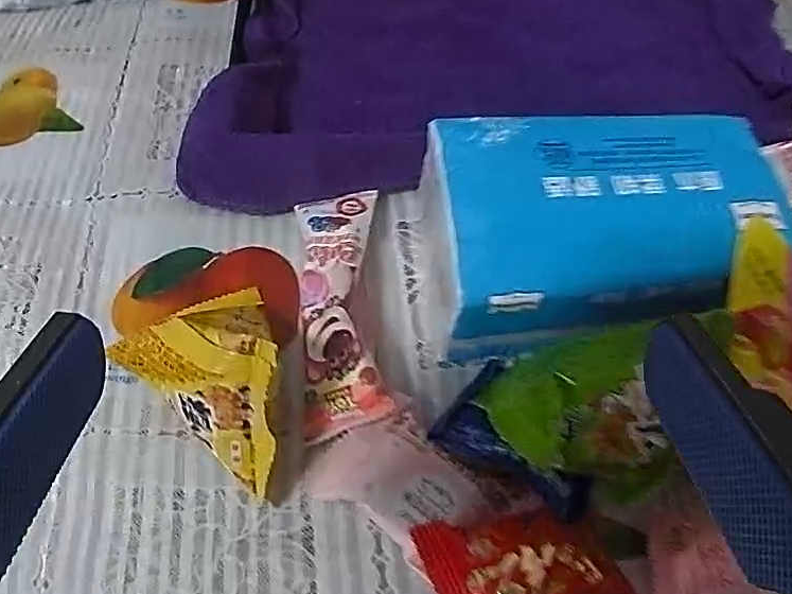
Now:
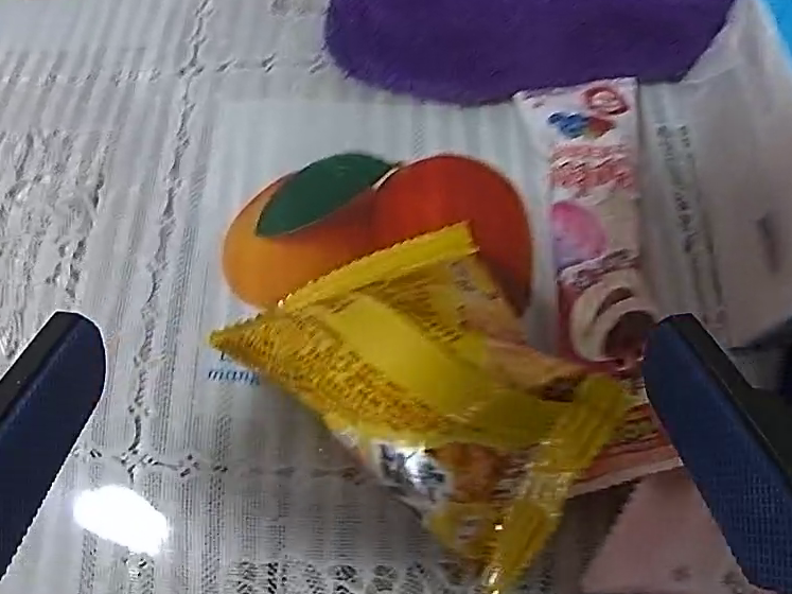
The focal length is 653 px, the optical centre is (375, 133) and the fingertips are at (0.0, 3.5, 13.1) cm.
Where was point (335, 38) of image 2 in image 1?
[181, 178]
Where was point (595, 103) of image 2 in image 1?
[343, 208]
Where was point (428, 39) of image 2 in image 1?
[239, 177]
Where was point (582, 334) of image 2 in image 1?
[311, 345]
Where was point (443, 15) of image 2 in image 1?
[249, 161]
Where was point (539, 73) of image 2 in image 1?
[312, 192]
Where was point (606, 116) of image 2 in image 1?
[348, 216]
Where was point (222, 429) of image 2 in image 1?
[109, 408]
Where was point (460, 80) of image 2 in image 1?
[259, 201]
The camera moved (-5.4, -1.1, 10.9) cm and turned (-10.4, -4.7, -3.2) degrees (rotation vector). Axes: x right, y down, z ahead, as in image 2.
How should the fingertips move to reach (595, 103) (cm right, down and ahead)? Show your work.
Match in image 1: (343, 208)
Lens distortion: small
Without the rotation = (343, 208) rotated by (10.4, 4.7, 3.2) degrees = (396, 89)
Disparity in x = 396 - 595 = -199 px
Pixels from centre = 396 - 375 = 21 px
Depth = (focal length × move right - pixels from centre × move ahead) / disparity = (653 × (-5.4) - 21 × 10.9) / (-199) = (-3526.2 - 228.9) / (-199) = -3755.1 / (-199) = 18.9 cm
Right of the camera ≈ 6.6 cm
Down from the camera ≈ -0.9 cm
Offset = (right, down, depth) - fingertips = (6.6, -0.9, 18.9) - (0.0, 3.5, 13.1) = (6.6, -4.4, 5.8) cm
If I closed now, would that point be between the fingertips? no
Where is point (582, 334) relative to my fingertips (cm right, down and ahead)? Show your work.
Match in image 1: (311, 345)
Lens distortion: too large to triangulate
Estimated depth ≈ 13.9 cm
Right of the camera ≈ 4.7 cm
Down from the camera ≈ 4.6 cm
Offset = (right, down, depth) - fingertips = (4.7, 4.6, 13.9) - (0.0, 3.5, 13.1) = (4.7, 1.1, 0.8) cm
If I closed now, would that point be between the fingertips? maybe
